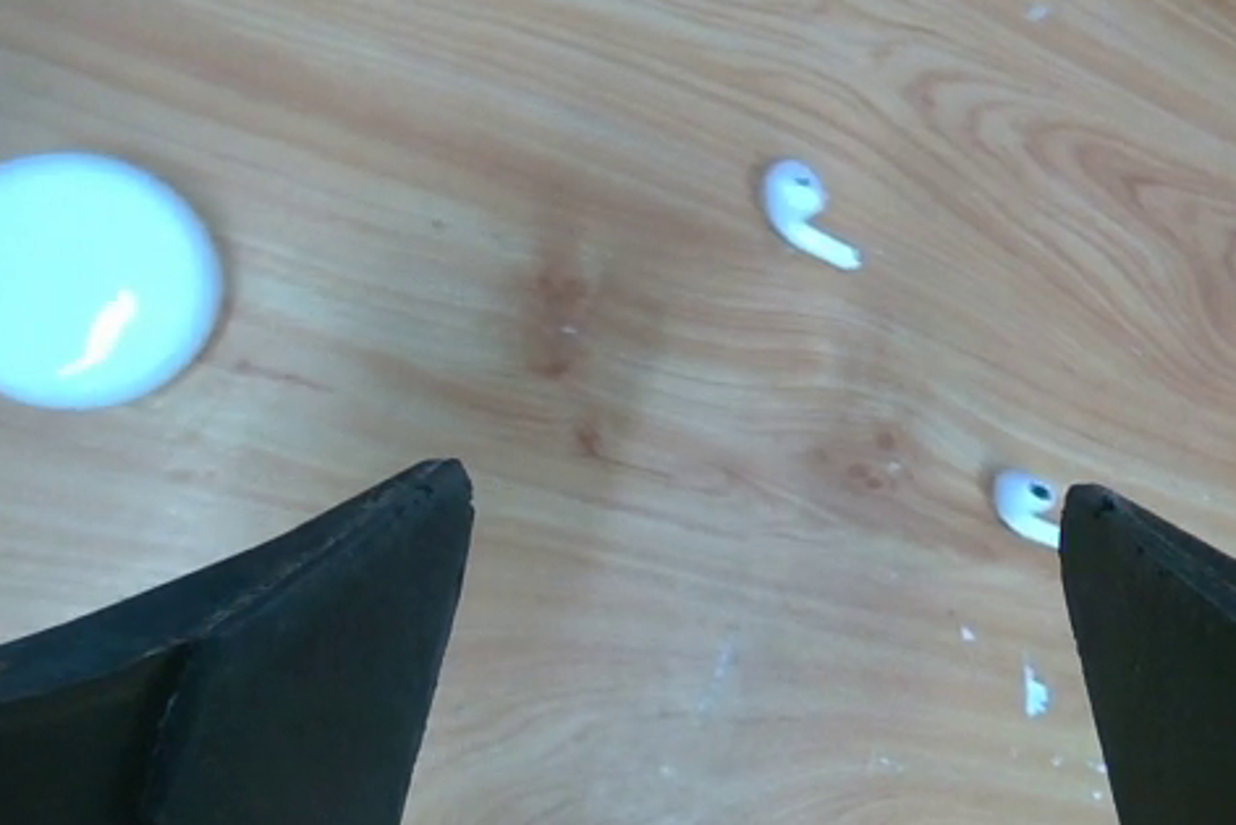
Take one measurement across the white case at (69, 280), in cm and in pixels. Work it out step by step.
Actual size: about 4.8 cm
Edges: (69, 153), (69, 407)
Apparent size = 407 - 153 = 254 px
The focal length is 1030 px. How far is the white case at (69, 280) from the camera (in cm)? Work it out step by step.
Depth = focal length * actual size / apparent size = 1030 * 4.8 / 254 = 19.5 cm
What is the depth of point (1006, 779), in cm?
28.1
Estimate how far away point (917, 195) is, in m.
0.28
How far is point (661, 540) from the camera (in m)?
0.25
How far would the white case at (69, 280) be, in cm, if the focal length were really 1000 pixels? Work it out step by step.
Depth = focal length * actual size / apparent size = 1000 * 4.8 / 254 = 18.9 cm
